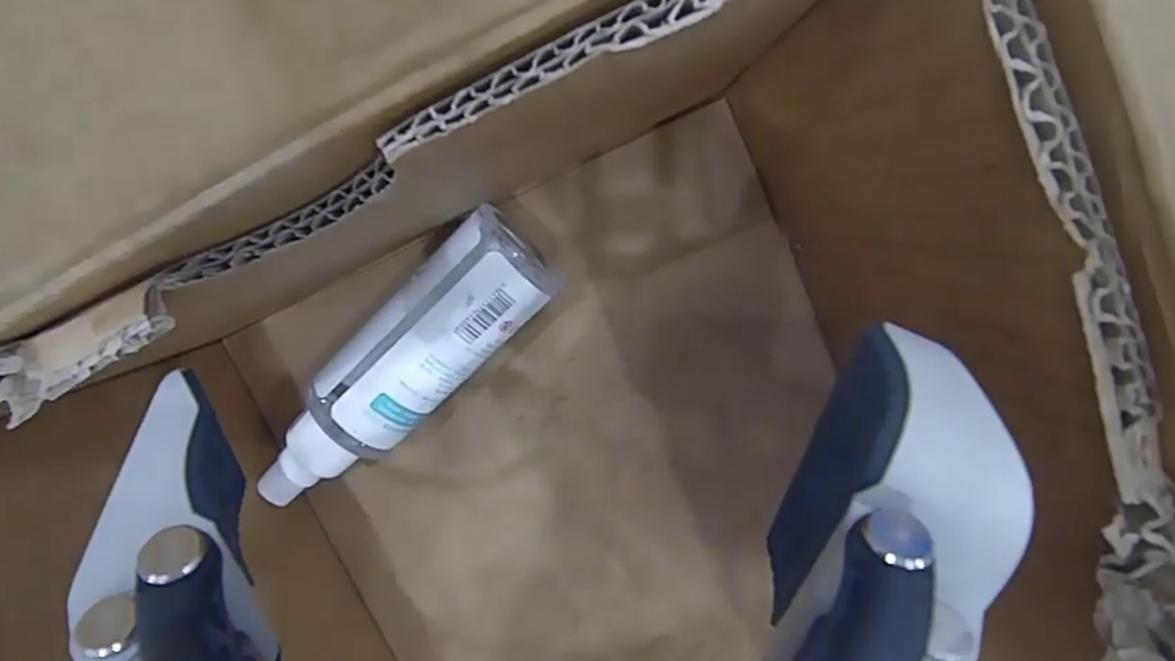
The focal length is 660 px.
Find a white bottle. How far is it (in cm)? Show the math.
Position in the image: (482, 284)
Endpoints: (359, 333), (433, 408)
Apparent span = sqrt((433 - 359)**2 + (408 - 333)**2) = 105 px
Physical span ~ 3.5 cm
Distance = focal length * physical span / apparent span = 660 * 3.5 / 105 = 22.0 cm
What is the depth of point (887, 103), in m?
0.125
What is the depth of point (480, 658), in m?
0.278
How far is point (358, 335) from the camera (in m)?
0.224
